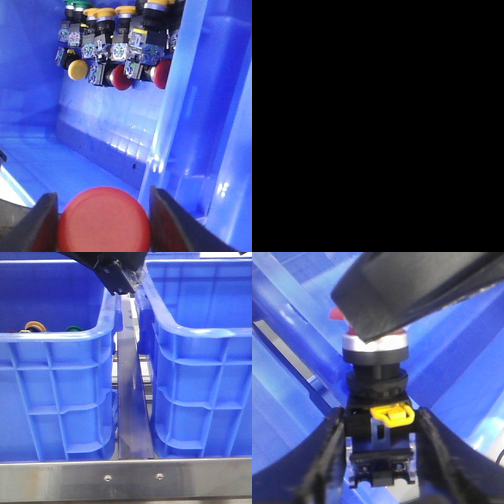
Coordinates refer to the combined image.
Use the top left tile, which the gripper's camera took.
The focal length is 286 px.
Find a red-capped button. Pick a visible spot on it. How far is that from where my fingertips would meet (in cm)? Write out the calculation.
Where the fingertips would meet: pixel (104, 212), depth ~ 11.7 cm
Red-capped button: pixel (104, 231), depth ~ 10.2 cm
Forward = object depth - fingertip depth = 10.2 - 11.7 = -1.5 cm
Right of the fingertips ~ 0.0 cm
Down from the fingertips ~ 0.3 cm
Total distance = sqrt(forward**2 + right**2 + down**2) = sqrt((-1.5)**2 + 0.0**2 + 0.3**2) = 1.5 cm
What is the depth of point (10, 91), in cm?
49.7
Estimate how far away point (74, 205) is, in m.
0.11
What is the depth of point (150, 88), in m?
0.39
